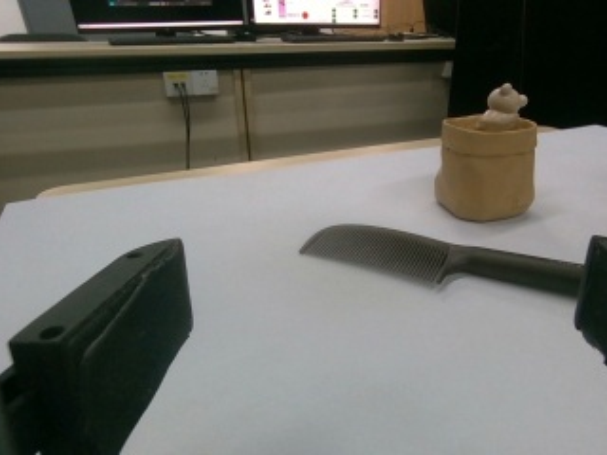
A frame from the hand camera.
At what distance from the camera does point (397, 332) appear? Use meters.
0.227 m
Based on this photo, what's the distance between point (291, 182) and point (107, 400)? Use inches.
14.8 in
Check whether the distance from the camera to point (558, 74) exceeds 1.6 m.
No
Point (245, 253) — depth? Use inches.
12.2 in
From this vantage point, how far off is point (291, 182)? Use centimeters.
43.4 cm
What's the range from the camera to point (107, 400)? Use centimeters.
6.6 cm
